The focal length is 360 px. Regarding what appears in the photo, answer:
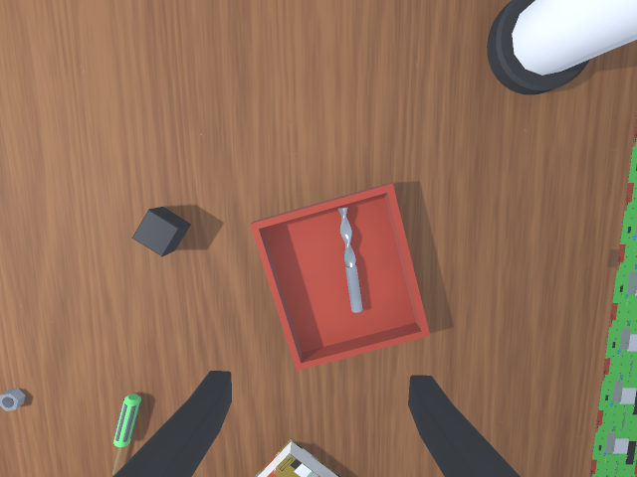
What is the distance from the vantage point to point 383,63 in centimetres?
33.4

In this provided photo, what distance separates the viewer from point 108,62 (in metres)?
0.334

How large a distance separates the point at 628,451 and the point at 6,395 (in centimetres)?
203.0

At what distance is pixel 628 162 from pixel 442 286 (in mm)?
217

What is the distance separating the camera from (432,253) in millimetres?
365

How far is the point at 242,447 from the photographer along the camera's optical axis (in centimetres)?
40.2

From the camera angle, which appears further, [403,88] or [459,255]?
[459,255]

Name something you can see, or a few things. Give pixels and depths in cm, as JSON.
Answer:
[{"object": "screwdriver", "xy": [126, 424], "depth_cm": 37.8}, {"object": "tray", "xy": [322, 278], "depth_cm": 36.6}, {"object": "cube", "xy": [161, 231], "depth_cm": 32.8}, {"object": "nut", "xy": [9, 402], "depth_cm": 38.7}]

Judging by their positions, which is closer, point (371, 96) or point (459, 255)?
point (371, 96)

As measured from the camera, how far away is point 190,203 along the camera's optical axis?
356mm

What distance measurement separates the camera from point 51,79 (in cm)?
33.6

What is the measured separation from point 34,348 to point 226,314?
211mm

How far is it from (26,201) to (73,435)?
0.862 feet

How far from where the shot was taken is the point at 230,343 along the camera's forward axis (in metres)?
0.381

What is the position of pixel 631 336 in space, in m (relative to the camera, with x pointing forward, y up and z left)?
(1.356, -0.374, -1.193)

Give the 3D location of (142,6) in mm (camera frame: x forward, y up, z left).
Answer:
(326, 213, 161)

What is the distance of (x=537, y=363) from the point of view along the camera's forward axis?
0.386 metres
